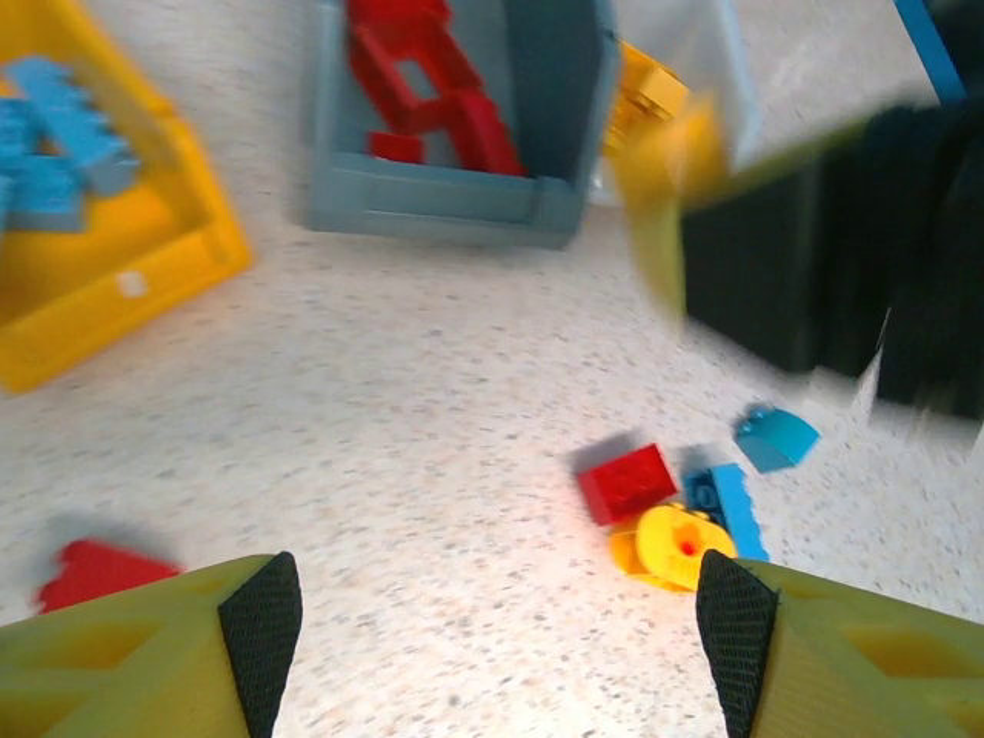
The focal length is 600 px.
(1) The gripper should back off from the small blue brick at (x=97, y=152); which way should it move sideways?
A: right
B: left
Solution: A
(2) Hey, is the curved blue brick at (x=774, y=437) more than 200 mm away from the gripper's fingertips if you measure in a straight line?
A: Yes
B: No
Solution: A
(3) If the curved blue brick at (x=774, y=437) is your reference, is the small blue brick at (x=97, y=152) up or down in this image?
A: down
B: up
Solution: B
